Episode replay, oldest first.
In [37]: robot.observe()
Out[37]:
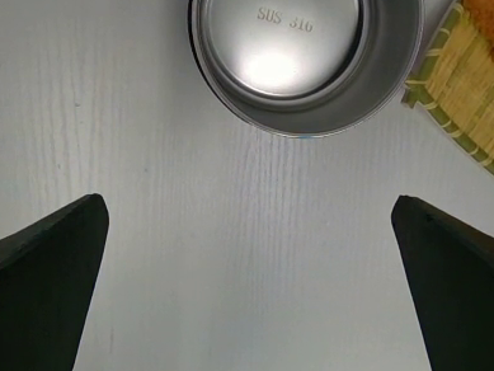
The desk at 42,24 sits twenty-eight centimetres from the camera.
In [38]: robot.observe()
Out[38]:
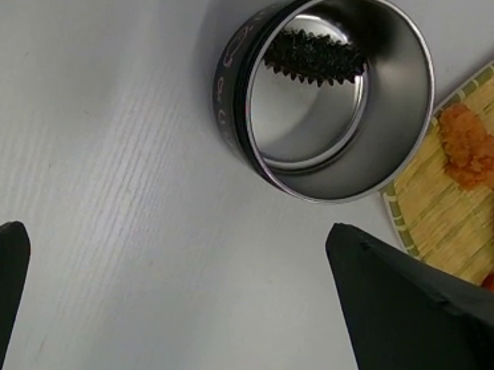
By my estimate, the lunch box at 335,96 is thirty-five centimetres from the camera.
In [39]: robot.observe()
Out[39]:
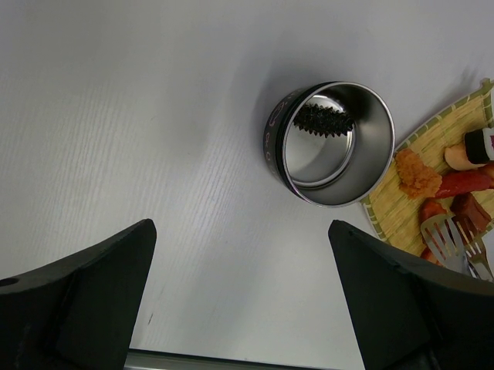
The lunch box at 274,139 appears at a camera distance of twenty-eight centimetres.
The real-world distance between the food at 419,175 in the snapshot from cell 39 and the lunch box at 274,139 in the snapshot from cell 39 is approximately nineteen centimetres.
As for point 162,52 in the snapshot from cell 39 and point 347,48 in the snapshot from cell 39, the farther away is point 347,48 in the snapshot from cell 39.
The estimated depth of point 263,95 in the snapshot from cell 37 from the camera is thirty centimetres.
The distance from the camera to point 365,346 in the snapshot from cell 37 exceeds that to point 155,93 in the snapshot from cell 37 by eight centimetres.
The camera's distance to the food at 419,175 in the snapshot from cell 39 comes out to thirty-five centimetres.
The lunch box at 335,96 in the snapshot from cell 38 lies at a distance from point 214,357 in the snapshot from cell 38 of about twenty-one centimetres.
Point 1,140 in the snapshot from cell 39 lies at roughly twenty-six centimetres from the camera.
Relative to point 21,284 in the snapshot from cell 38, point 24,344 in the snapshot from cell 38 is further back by nineteen centimetres.
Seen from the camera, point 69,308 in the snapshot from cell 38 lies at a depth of thirty-three centimetres.
